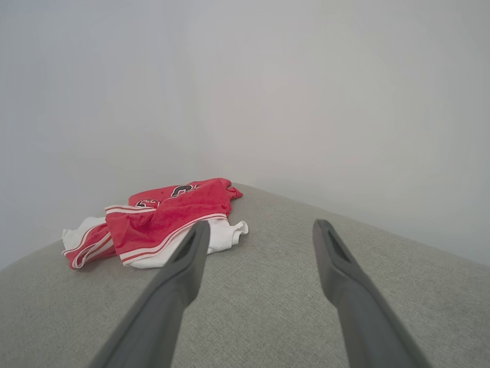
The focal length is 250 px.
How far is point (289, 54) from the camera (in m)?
0.53
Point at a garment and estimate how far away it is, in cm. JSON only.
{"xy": [141, 231], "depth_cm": 35.6}
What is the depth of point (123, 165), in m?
0.89
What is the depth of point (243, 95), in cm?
66.6
